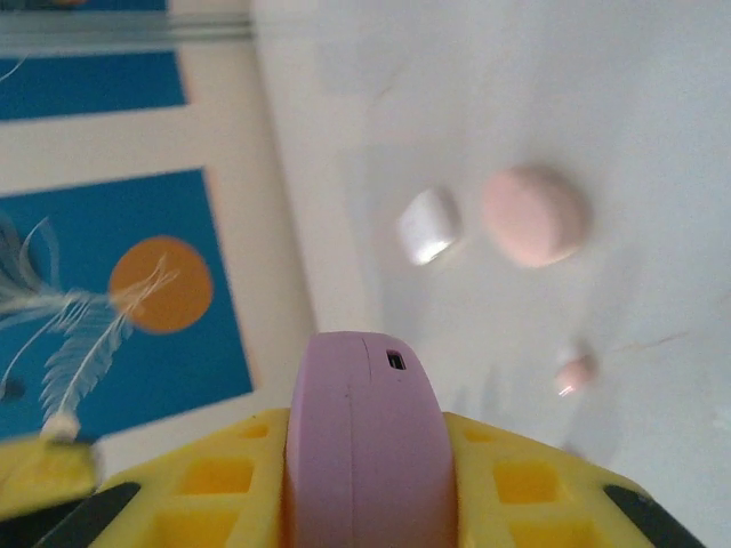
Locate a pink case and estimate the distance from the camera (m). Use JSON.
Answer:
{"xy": [536, 216], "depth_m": 0.212}

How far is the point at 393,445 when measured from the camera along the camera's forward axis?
69 millimetres

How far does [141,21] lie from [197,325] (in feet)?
1.682

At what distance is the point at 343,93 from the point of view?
460mm

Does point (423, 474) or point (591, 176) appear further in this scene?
point (591, 176)

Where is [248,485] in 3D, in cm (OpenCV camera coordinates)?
(-1.8, 3.3, 7.0)

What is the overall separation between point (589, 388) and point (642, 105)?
143 millimetres

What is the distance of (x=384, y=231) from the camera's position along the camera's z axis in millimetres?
442

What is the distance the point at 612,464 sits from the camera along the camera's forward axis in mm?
235

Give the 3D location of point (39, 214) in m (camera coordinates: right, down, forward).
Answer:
(-0.508, -0.092, 0.698)

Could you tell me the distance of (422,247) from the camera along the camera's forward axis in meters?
0.335

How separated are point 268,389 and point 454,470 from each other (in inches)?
31.42

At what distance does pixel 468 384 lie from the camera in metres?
0.355

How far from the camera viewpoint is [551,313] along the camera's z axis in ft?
0.831

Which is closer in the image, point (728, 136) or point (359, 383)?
point (359, 383)

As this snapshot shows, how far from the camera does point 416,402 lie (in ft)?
0.252

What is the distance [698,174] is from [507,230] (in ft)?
0.282

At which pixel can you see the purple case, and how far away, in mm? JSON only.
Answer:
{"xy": [363, 446], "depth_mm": 68}

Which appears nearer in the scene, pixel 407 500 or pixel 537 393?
pixel 407 500
